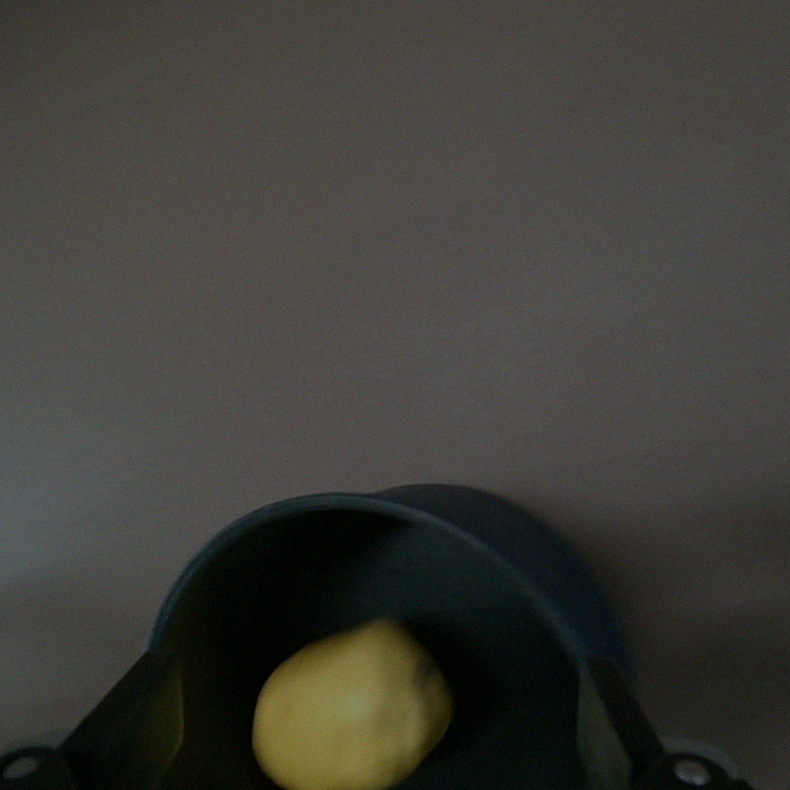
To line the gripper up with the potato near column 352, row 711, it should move 1.6cm to the left and 5.1cm down.
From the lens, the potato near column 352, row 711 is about 23.9cm away.
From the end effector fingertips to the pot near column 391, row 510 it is 5.5cm.
